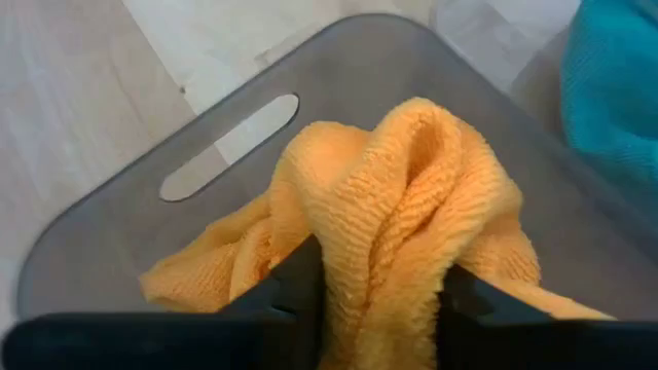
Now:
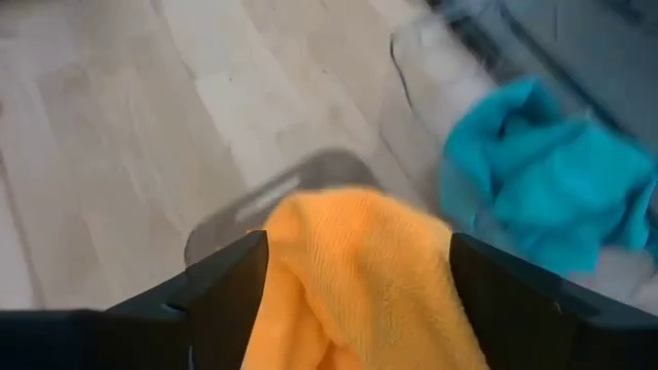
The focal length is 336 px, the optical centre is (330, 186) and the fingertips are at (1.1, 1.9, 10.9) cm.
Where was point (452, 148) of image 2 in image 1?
[590, 18]
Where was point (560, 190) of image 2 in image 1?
out of view
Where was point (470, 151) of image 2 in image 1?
[626, 20]
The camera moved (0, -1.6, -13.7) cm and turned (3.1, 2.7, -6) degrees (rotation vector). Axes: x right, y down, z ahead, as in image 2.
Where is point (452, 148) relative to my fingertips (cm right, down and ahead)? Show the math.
In image 1: (590, 18)
Lens distortion: small
Corrected for the turn = (590, 18) rotated by (-3.1, -2.7, 6) degrees = (574, 71)
Disparity in x = 574 − 452 = 122 px
Pixels from centre = 574 − 330 = 244 px
Depth = (focal length × move right − pixels from centre × move ahead) / disparity = (336 × 0 − 244 × (-13.7)) / 122 = (0 − (-3342.8)) / 122 = 3342.8 / 122 = 27.4 cm
Right of the camera = (x − centre x) × depth / focal length = (452 − 330) × 27.4 / 336 = 9.9 cm
Down from the camera = (y − centre y) × depth / focal length = (148 − 186) × 27.4 / 336 = -3.1 cm
Offset = (right, down, depth) − fingertips = (9.9, -3.1, 27.4) − (1.1, 1.9, 10.9) = (8.8, -5.0, 16.5) cm
Would closing now pinch that exact spot? no
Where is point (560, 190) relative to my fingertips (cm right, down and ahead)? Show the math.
In image 1: out of view, so can't triangulate
Depth by eye ≈ 24.9 cm
Right of the camera ≈ 17.3 cm
Down from the camera ≈ 0.3 cm
Offset = (right, down, depth) − fingertips = (17.3, 0.3, 24.9) − (1.1, 1.9, 10.9) = (16.2, -1.6, 14.0) cm
Would closing now pinch that exact spot? no
